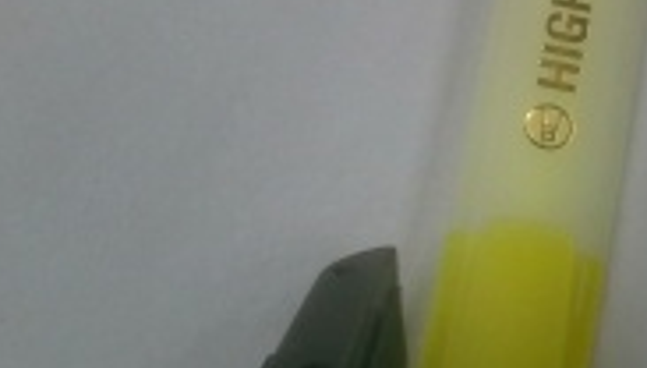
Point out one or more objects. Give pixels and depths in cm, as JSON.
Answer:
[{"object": "yellow highlighter", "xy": [549, 171], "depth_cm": 11.8}]

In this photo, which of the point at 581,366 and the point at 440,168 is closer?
the point at 581,366

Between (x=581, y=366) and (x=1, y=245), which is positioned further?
(x=1, y=245)

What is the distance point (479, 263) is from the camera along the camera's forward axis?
11.6 centimetres

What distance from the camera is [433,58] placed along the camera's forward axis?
0.449ft

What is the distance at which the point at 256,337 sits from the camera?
123 mm

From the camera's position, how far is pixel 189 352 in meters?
0.124

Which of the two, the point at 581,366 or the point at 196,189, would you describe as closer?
the point at 581,366

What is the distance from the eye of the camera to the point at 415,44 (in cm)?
13.8

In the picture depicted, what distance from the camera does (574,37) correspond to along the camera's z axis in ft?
0.406

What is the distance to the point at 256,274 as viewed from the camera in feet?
0.416

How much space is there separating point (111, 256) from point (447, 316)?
2.20 inches

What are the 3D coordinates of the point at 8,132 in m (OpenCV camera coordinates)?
(-0.051, -0.008, 0.140)

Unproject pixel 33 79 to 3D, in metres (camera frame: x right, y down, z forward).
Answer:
(-0.048, -0.017, 0.143)

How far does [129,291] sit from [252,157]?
2.9 centimetres

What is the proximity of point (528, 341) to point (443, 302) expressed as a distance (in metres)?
0.014

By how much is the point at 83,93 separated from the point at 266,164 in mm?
34

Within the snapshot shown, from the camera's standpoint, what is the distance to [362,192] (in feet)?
0.426
